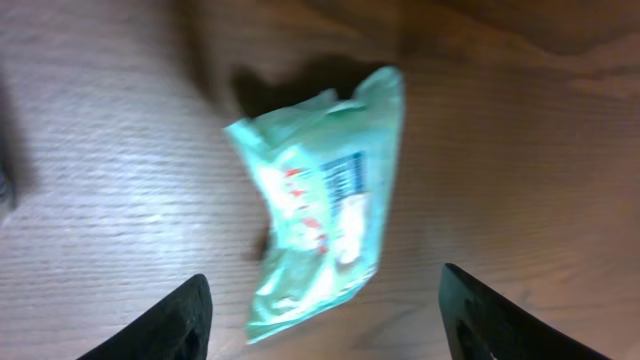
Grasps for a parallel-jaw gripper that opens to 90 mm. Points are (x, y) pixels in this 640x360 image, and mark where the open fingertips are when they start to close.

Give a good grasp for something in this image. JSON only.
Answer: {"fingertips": [[241, 216], [381, 195]]}

